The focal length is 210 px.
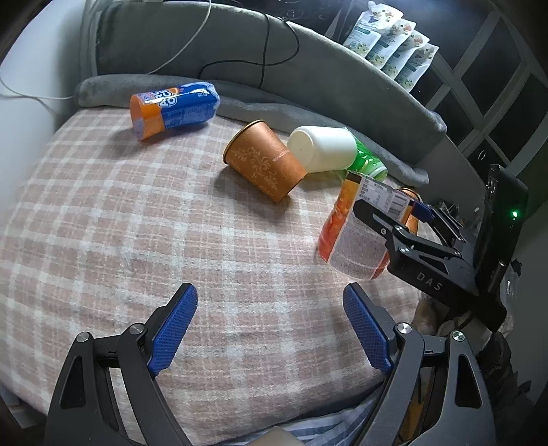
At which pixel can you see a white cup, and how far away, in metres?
(322,148), 0.260 metres

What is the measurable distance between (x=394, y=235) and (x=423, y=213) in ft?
0.303

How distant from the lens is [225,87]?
0.974 feet

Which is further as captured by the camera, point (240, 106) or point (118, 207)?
point (240, 106)

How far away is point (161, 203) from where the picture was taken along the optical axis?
19.6 cm

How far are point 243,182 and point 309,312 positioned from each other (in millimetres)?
169

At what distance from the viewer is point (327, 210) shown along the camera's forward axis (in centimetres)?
28.7

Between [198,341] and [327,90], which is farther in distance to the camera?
[327,90]

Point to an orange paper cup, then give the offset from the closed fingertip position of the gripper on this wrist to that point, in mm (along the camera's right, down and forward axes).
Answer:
[265, 161], offset (-4, -105, 85)

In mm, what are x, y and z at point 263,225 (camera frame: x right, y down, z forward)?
(-7, -3, 231)

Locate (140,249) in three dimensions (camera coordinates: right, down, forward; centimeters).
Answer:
(-11.6, 1.9, 16.3)

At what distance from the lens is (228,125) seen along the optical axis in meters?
0.309

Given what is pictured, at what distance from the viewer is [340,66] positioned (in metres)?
0.280

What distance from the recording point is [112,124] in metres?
0.223

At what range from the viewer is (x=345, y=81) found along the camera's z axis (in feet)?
1.004

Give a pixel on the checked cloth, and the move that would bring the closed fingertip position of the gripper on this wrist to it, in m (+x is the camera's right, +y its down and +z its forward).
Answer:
(137, 223), offset (-0.127, -0.039, 0.044)

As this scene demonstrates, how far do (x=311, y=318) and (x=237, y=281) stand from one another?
3.18 inches

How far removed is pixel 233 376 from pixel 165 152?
10.15 inches

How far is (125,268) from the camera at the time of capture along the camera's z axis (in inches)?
5.86

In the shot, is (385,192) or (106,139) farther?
(106,139)

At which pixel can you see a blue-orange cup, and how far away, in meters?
[175,110], 0.217 meters
